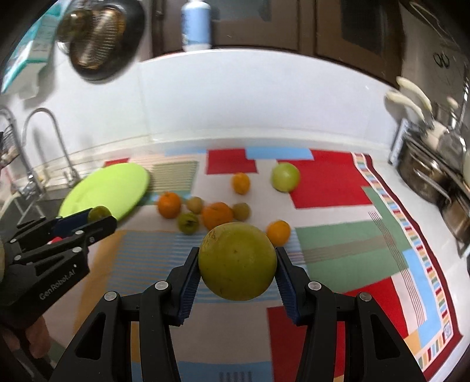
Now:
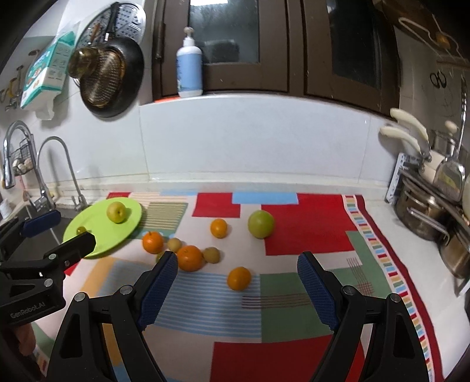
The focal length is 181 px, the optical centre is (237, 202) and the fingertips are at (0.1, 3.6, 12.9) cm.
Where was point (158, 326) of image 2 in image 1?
[197, 302]
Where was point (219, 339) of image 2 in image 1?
[271, 304]
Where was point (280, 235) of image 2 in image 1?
[303, 189]
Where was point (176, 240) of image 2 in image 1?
[197, 199]
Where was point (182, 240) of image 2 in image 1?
[203, 199]
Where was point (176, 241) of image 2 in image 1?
[197, 200]
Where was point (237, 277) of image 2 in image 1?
[279, 231]
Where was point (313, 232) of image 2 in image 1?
[333, 186]
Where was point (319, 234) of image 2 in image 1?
[339, 189]
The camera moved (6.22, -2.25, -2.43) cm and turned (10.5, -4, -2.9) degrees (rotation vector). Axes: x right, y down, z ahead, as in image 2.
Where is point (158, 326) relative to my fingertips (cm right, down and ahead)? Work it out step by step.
In image 1: (197, 302)
Lens distortion: too large to triangulate
Depth by eye ≈ 17.5 cm
Right of the camera ≈ -10.1 cm
Down from the camera ≈ 15.8 cm
Offset = (right, down, depth) - fingertips = (-10.1, 15.8, 17.5) - (0.1, 3.6, 12.9) = (-10.2, 12.2, 4.6) cm
If I closed now, would that point be between the fingertips? no
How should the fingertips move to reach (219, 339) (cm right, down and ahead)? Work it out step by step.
In image 1: (271, 304)
Lens distortion: too large to triangulate
Depth by eye ≈ 16.9 cm
Right of the camera ≈ -2.1 cm
Down from the camera ≈ 16.3 cm
Offset = (right, down, depth) - fingertips = (-2.1, 16.3, 16.9) - (0.1, 3.6, 12.9) = (-2.2, 12.7, 4.0) cm
If I closed now, would that point be between the fingertips? no
